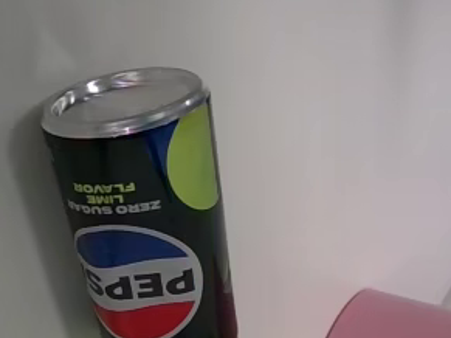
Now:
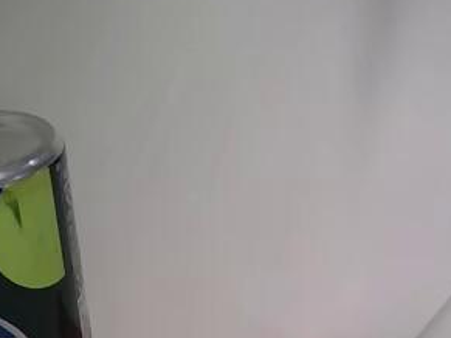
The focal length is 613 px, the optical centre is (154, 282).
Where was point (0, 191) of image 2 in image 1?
[177, 122]
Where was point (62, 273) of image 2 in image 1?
[217, 198]
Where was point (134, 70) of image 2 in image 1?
[220, 30]
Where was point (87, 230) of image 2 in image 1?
hidden
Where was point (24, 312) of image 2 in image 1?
[193, 232]
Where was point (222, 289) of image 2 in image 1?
[297, 233]
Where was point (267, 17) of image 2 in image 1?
out of view
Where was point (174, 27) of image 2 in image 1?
out of view
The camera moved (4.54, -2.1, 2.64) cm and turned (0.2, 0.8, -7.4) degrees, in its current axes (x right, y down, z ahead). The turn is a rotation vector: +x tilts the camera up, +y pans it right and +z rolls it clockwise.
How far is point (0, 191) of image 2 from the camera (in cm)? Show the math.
Same point in image 1: (177, 122)
Lens distortion: small
Corrected for the turn = (177, 122) rotated by (-0.2, -0.8, 7.4) degrees = (189, 128)
Shift in x = 189 − 0 = 189 px
Pixels from centre = 189 − 154 = 35 px
Depth = (focal length × move right − pixels from centre × move ahead) / shift = (613 × 4.54 − 35 × 2.64) / 189 = (2783.02 − 92.4) / 189 = 2690.62 / 189 = 14.2 cm
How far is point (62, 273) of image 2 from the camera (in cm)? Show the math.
Same point in image 1: (217, 198)
Lens distortion: small
Corrected for the turn = (217, 198) rotated by (-0.2, -0.8, 7.4) degrees = (218, 209)
Shift in x = 218 − 62 = 156 px
Pixels from centre = 218 − 154 = 64 px
Depth = (focal length × move right − pixels from centre × move ahead) / shift = (613 × 4.54 − 64 × 2.64) / 156 = (2783.02 − 168.96) / 156 = 2614.06 / 156 = 16.8 cm
